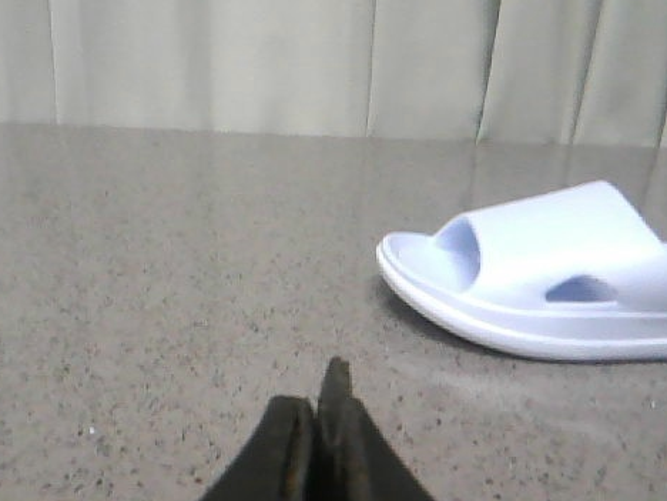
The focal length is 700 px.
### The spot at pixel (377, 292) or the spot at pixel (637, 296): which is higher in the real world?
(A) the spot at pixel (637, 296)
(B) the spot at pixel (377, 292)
(A) the spot at pixel (637, 296)

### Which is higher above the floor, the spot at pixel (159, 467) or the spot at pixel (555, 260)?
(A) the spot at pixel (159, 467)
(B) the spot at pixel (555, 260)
(B) the spot at pixel (555, 260)

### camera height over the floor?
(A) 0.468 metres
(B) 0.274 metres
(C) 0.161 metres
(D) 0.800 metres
(C) 0.161 metres

